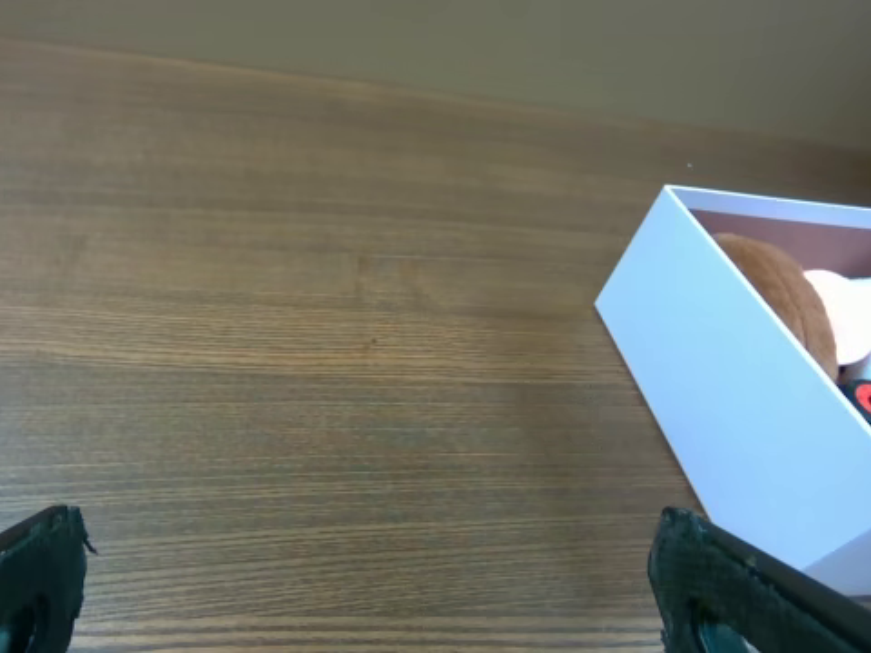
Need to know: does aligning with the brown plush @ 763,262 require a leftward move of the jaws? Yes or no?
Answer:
No
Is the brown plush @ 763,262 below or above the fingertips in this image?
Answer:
Above
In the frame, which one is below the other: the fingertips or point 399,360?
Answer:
The fingertips
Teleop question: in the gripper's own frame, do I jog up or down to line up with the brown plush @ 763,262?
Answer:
Down
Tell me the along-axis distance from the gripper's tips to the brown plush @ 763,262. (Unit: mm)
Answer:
Approx. 207 mm
